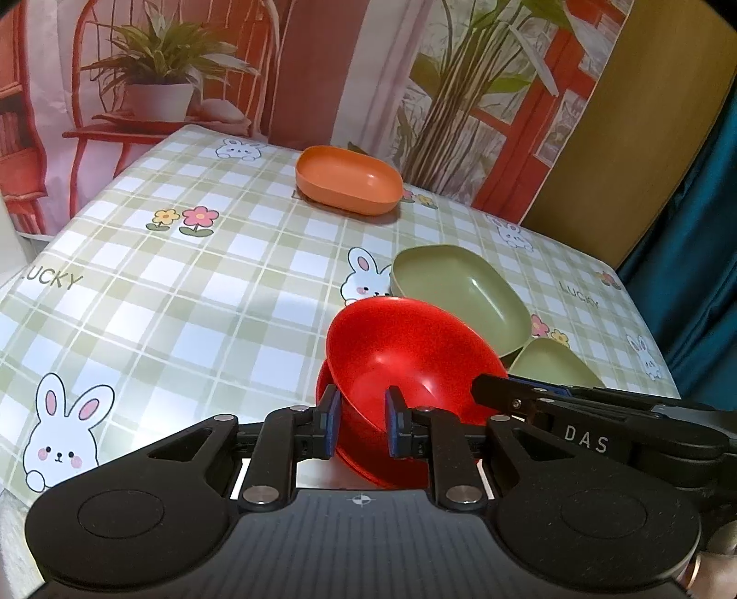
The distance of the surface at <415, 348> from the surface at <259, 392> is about 11.9 cm.
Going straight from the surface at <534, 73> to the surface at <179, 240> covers 57.1 cm.
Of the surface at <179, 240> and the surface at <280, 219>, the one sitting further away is the surface at <280, 219>.
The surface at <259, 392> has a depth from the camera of 24.3 cm.
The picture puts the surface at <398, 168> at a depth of 59.5 cm.
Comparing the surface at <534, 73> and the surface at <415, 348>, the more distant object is the surface at <534, 73>.
